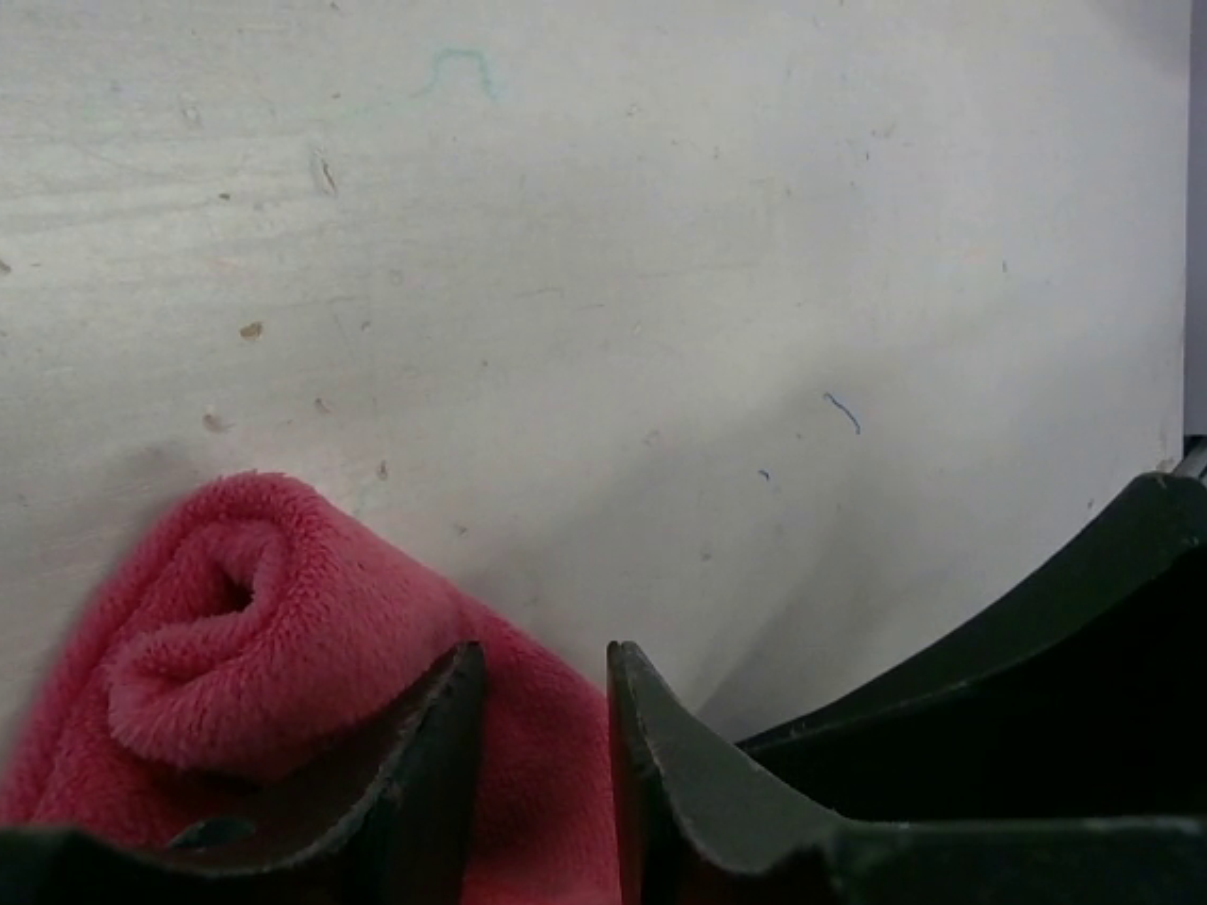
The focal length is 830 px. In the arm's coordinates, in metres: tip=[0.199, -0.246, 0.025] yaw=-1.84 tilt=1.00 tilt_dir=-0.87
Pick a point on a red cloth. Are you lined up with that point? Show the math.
Red cloth: at (262, 622)
Going straight down, the gripper lands at: (520, 648)
Offset right in the picture ≈ -0.050 m
Offset up in the picture ≈ 0.012 m
Picture right, in the arm's axes = (cos(yaw), sin(yaw)) = (cos(-1.84), sin(-1.84)) = (-0.266, -0.964)
Picture up, in the arm's axes = (-sin(yaw), cos(yaw)) = (0.964, -0.266)
Move = offset right × picture right + offset up × picture up = -0.050 × (-0.266, -0.964) + 0.012 × (0.964, -0.266) = (0.025, 0.045) m
Target = tip + move = (0.199, -0.246) + (0.025, 0.045) = (0.224, -0.201) m
Distance to move = √(0.025² + 0.045²) = 0.051 m
Lined up (within 0.02 m)? 0.051 ≥ 0.02, so no
